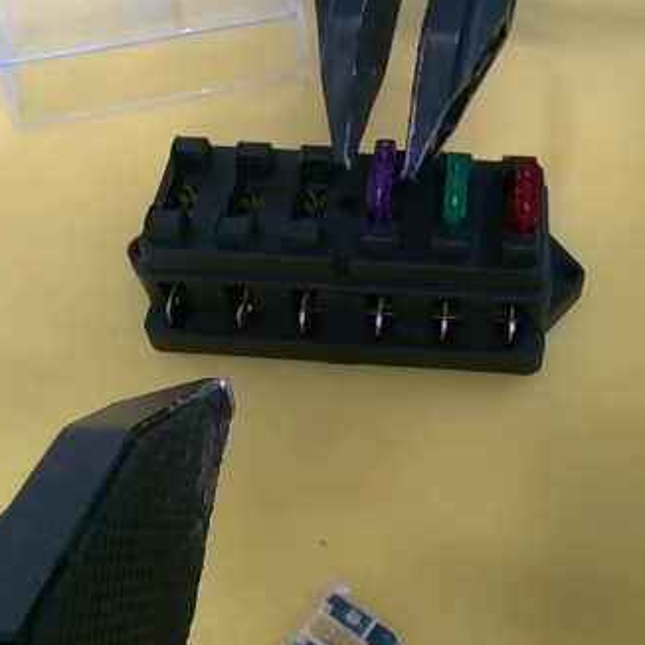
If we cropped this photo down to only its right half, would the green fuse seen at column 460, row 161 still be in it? yes
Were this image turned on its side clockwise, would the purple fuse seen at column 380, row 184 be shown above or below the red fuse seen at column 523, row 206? above
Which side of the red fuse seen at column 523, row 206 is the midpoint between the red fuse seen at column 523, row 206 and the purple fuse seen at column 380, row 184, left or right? left
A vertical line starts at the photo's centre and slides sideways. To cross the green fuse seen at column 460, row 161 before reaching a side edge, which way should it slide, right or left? right
